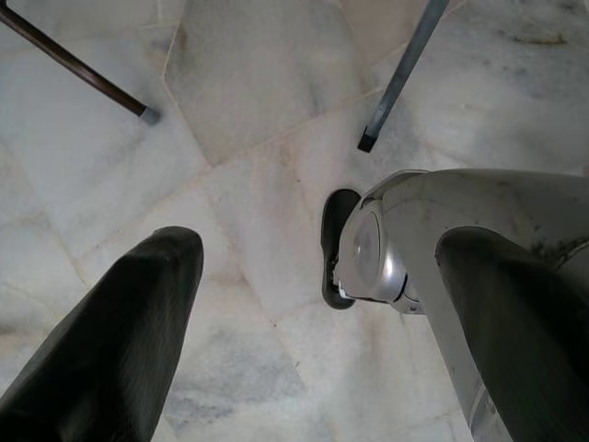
Going straight from the point at column 3, row 334 to the marble floor near column 248, row 83 covers 586 mm.
Seen from the camera, the marble floor near column 248, row 83 lies at a depth of 579 mm.
Of the point at column 398, row 296 and the point at column 313, row 274, the more remote from the camera is the point at column 313, row 274.
distance from the point at column 48, row 201 to the point at column 327, row 218 is roughly 454 mm
